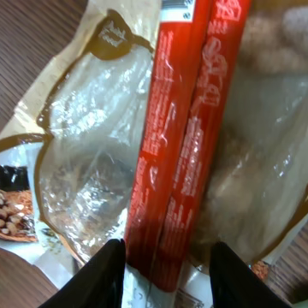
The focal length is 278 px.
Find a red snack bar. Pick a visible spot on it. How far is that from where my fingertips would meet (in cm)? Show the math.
Where the fingertips would meet: at (168, 254), depth ~ 9.5 cm
Red snack bar: at (180, 128), depth ~ 8.1 cm
Forward = object depth - fingertip depth = 8.1 - 9.5 = -1.4 cm
Right of the fingertips ~ 0.4 cm
Down from the fingertips ~ -4.2 cm
Distance = sqrt(forward**2 + right**2 + down**2) = sqrt((-1.4)**2 + 0.4**2 + (-4.2)**2) = 4.4 cm
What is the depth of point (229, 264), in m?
0.074
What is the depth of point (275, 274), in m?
0.120
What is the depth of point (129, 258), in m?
0.091
